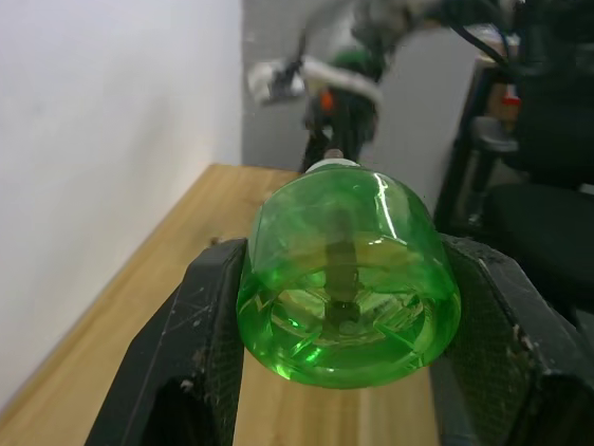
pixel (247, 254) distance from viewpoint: 8.6 cm
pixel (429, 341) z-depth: 8.1 cm
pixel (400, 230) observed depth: 7.6 cm
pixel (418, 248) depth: 7.5 cm
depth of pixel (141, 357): 6.2 cm
